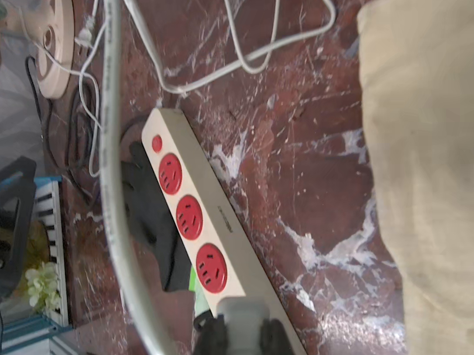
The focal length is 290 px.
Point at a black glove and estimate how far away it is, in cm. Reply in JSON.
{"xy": [152, 226], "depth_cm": 33.7}
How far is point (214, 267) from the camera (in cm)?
23.3
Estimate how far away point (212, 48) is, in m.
0.275
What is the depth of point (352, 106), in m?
0.184
